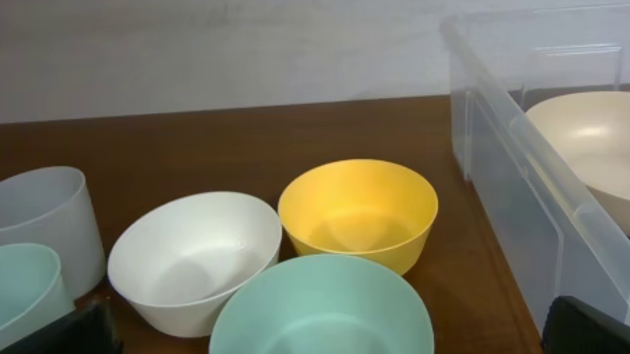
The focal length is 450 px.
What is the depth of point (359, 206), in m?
0.398
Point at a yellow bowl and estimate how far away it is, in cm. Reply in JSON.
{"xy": [359, 205], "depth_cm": 39.8}
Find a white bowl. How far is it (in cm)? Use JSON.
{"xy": [201, 245], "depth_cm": 36.5}
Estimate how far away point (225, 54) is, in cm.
58.8
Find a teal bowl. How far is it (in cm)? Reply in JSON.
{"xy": [321, 349], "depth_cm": 28.0}
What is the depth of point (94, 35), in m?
0.574
